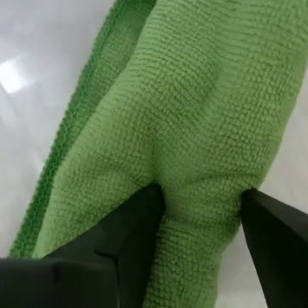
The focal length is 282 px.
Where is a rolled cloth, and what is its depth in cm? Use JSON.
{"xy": [201, 181], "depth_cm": 9.8}
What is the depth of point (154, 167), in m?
0.102
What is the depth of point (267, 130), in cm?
9.6
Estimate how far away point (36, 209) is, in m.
0.108
